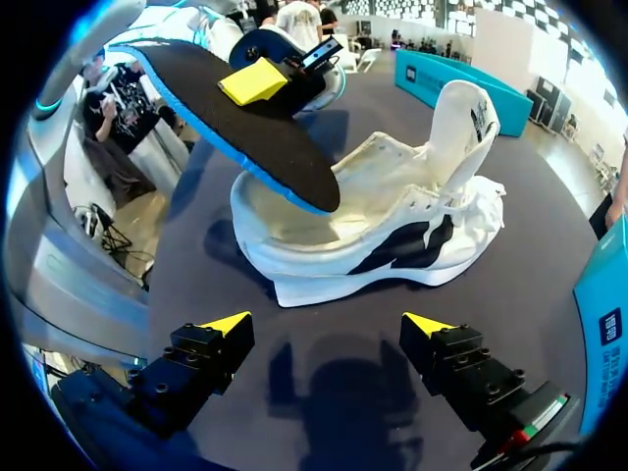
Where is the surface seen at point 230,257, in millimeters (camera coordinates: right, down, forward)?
(-120, 20, 233)

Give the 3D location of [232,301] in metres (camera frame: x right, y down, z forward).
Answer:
(-0.105, 0.067, 0.204)

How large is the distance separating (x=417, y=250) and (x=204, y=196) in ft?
1.075

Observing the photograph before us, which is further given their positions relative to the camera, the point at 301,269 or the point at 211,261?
the point at 211,261

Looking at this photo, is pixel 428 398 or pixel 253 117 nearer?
pixel 253 117

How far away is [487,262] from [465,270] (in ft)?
0.126

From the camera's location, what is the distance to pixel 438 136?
0.414 ft

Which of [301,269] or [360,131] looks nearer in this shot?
[301,269]

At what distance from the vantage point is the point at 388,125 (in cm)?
36.6

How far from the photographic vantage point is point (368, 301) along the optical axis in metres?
0.193

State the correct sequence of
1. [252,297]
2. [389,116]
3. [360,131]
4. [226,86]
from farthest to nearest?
[389,116], [360,131], [252,297], [226,86]

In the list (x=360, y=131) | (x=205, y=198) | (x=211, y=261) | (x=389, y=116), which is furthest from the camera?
(x=389, y=116)

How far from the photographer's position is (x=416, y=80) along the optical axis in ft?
1.385

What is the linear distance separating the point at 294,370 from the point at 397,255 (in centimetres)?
13.8

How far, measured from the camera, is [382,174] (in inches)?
6.39

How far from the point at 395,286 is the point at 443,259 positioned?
5.6cm

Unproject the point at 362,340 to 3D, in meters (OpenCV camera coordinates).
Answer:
(0.032, 0.091, 0.174)

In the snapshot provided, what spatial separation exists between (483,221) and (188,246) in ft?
1.181

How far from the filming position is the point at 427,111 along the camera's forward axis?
0.408m

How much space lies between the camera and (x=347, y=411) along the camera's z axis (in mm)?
138

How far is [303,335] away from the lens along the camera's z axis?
0.181 m

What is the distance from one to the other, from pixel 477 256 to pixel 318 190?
184 millimetres

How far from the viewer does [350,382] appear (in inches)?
6.06
